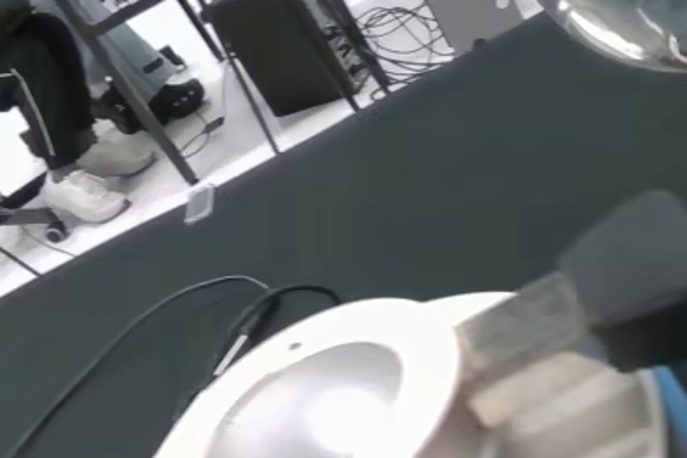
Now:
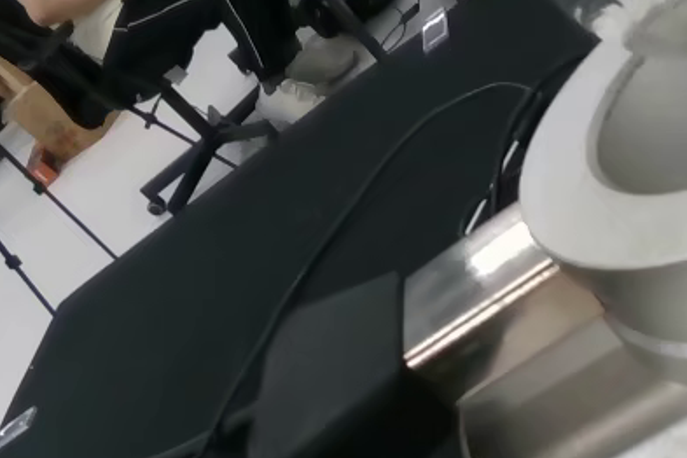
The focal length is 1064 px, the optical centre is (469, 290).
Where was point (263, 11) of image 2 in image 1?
[60, 101]
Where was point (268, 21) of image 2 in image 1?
[64, 112]
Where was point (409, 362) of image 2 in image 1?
out of view
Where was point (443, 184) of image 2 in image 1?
[178, 361]
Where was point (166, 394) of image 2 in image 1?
out of view
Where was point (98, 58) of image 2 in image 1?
out of view
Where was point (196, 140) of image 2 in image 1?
out of view
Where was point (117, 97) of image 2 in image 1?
out of view
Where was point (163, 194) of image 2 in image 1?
out of view
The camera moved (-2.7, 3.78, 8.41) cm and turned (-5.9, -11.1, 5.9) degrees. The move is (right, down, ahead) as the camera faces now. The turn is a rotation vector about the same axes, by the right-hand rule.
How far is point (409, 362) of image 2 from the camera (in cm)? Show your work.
In image 1: out of view, so can't triangulate
Depth: about 16.5 cm
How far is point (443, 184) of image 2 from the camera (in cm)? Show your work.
In image 1: (178, 361)
Lens distortion: small
Without the rotation = (178, 361) rotated by (5.9, 11.1, -5.9) degrees = (394, 269)
Disparity in y = 269 - 184 = 85 px
Pixels from centre = 269 - 290 = -21 px
Depth = (focal length * move down - pixels from centre * move ahead) / disparity = (1064 * 3.78 - (-21) * 8.41) / 85 = (4021.92 - (-176.61)) / 85 = 4198.53 / 85 = 49.4 cm
